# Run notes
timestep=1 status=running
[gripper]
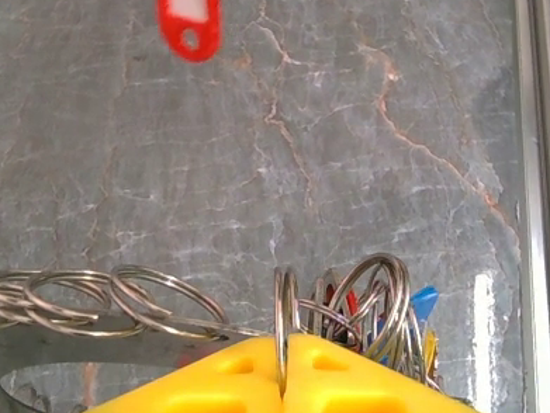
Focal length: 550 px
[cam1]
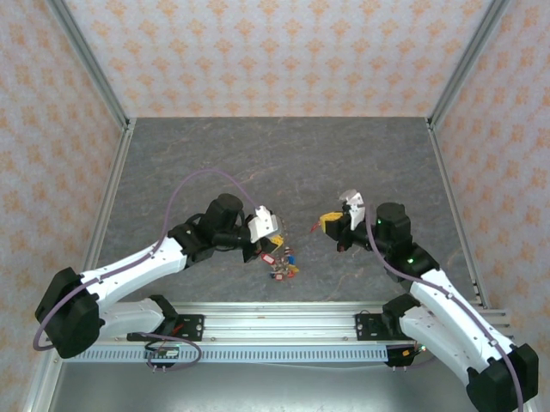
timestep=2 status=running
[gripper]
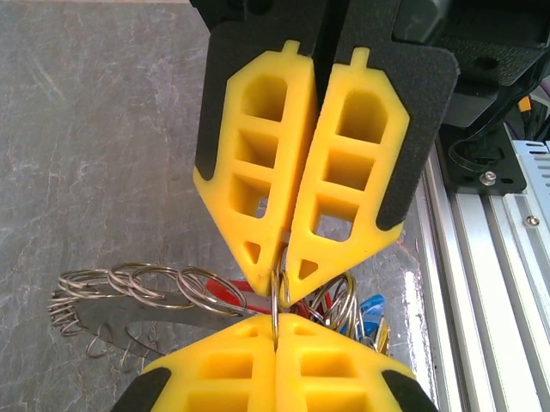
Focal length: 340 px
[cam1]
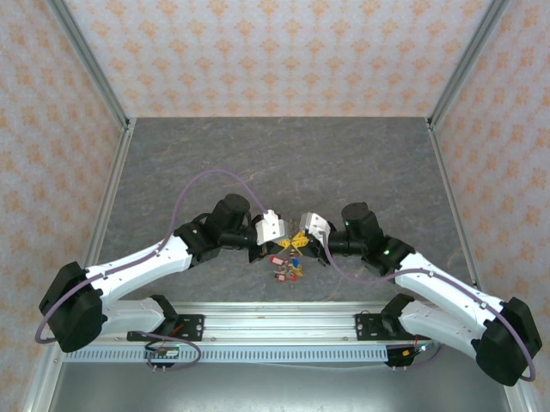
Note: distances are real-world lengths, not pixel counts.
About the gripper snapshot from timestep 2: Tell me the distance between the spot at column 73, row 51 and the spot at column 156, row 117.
207 mm
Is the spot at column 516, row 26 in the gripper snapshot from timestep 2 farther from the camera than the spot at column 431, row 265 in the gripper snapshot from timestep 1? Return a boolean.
False
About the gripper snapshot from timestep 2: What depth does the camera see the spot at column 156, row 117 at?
389 mm
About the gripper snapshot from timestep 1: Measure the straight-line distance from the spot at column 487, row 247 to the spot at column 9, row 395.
231 mm
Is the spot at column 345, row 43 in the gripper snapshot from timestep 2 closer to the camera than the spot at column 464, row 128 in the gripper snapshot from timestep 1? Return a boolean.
True
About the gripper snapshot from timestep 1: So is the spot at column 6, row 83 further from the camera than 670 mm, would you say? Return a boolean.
False
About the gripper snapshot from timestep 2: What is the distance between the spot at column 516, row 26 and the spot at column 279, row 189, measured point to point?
76 mm
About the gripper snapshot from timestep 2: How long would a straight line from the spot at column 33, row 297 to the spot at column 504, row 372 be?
360 mm
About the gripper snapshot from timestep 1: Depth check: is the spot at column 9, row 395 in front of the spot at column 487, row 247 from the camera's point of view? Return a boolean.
True
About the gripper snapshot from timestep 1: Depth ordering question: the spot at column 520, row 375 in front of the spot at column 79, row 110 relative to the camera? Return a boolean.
True
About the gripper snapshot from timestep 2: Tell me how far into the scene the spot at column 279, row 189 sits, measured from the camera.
82 mm
